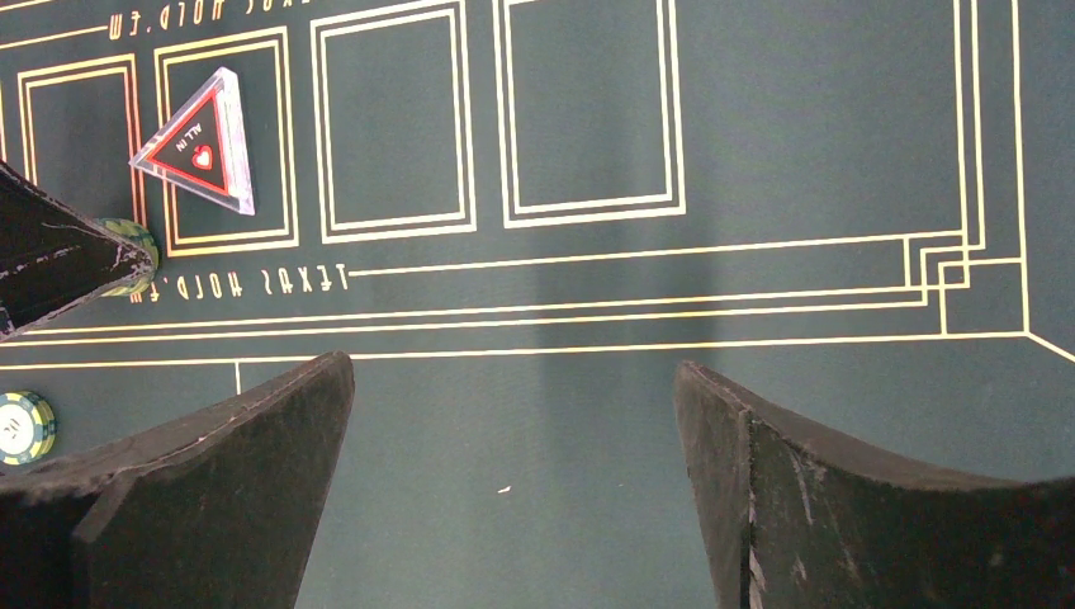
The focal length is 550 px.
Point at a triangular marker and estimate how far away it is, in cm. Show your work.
Pixel: (192, 155)
Opposite edges: (190, 191), (237, 81)
Apparent size = √((237 - 190)² + (191 - 81)²) = 120 px
Real size ≈ 5.9 cm
Depth = focal length × real size / apparent size = 550 × 5.9 / 120 = 27.0 cm
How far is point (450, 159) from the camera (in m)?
0.248
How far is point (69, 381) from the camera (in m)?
0.299
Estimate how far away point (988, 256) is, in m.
0.204
